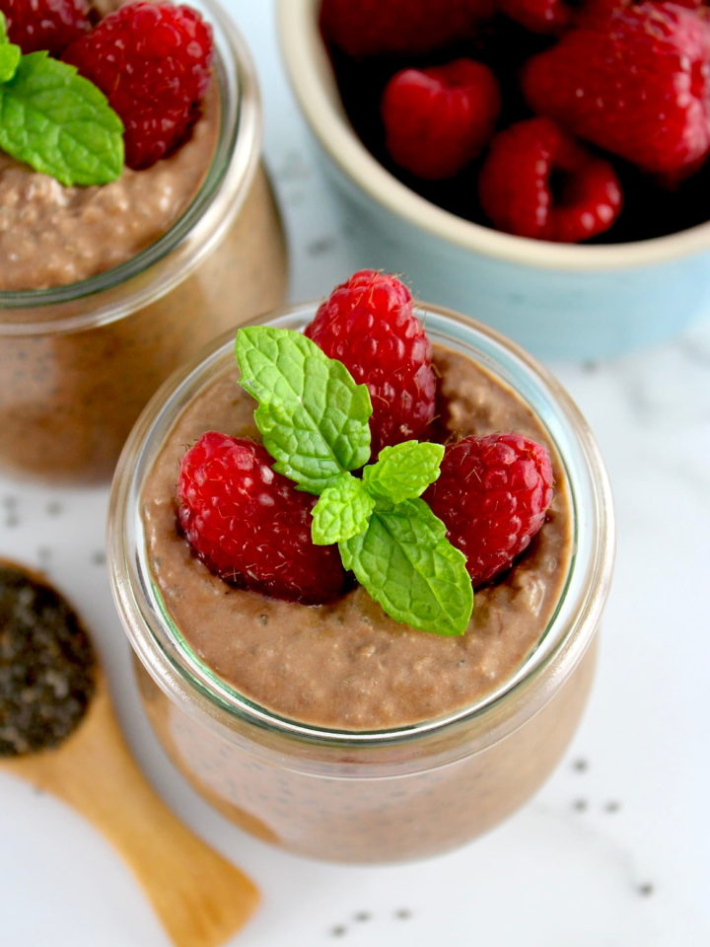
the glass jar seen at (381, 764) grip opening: 0.073 metres
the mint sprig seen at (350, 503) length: 0.050 metres
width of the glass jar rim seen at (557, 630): 0.072 metres
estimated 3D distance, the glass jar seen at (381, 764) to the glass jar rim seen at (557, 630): 0.031 metres
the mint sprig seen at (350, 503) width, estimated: 0.020 metres
